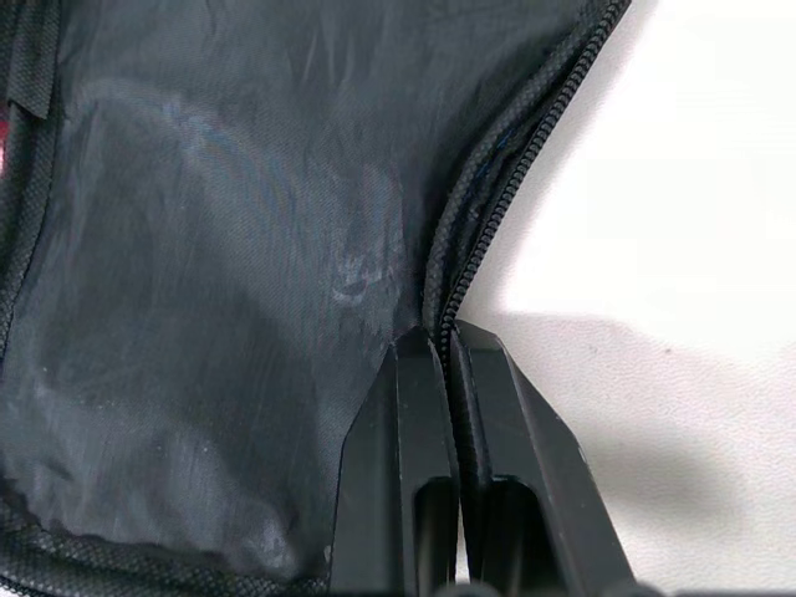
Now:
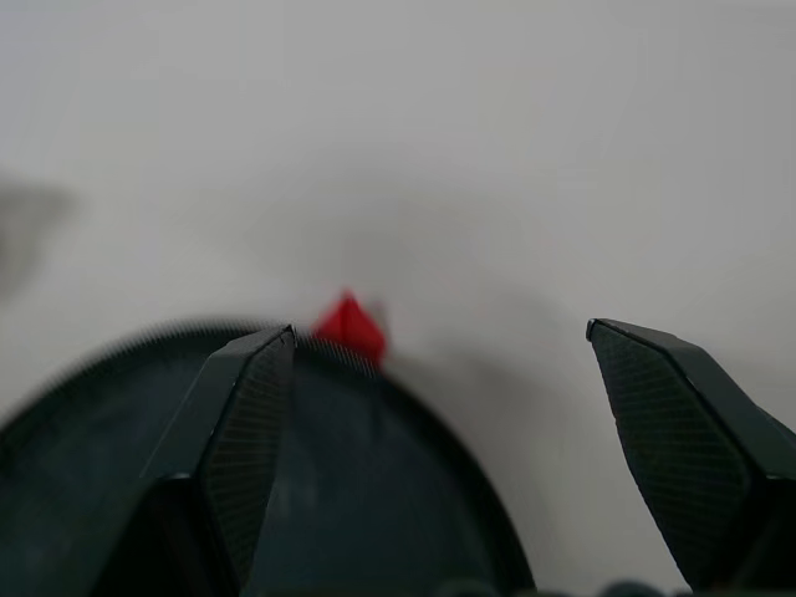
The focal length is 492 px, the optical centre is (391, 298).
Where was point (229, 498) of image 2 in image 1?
on the gripper
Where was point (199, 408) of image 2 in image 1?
on the gripper
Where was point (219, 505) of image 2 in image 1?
on the gripper
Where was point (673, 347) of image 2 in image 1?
on the gripper
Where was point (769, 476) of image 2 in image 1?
on the gripper
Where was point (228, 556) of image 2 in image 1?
on the gripper
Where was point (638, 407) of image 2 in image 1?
on the gripper
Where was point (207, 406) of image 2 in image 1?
on the gripper
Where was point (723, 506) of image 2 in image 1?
on the gripper
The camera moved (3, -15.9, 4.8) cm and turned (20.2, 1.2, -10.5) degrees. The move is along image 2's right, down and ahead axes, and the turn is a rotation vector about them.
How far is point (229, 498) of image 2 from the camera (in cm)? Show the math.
Same point in image 1: it moves with the camera, so can't triangulate
Estimated depth ≈ 6.4 cm
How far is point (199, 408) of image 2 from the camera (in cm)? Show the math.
Same point in image 1: it moves with the camera, so can't triangulate
Estimated depth ≈ 6.7 cm
